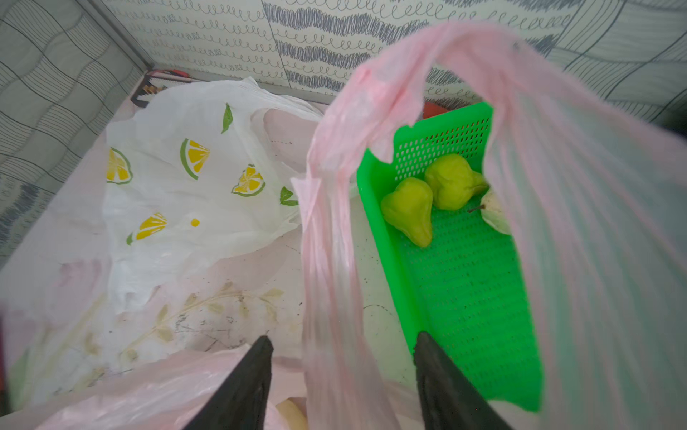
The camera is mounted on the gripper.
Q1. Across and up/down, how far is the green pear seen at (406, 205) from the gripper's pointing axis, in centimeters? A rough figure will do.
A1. right by 8; down by 5

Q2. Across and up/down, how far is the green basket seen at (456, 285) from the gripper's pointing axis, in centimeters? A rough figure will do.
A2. right by 16; down by 15

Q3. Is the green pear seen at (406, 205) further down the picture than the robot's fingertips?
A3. no

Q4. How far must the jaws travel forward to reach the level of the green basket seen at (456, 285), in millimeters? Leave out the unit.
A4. 191

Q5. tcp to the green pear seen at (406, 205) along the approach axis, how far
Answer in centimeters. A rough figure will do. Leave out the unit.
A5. 22

